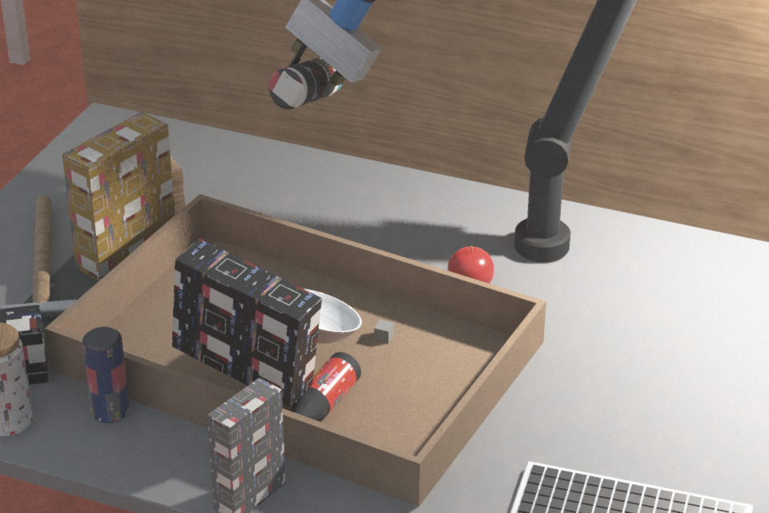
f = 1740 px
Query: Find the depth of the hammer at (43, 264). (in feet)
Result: 8.8
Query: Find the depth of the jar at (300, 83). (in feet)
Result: 8.5
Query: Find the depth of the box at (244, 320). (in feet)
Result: 7.6
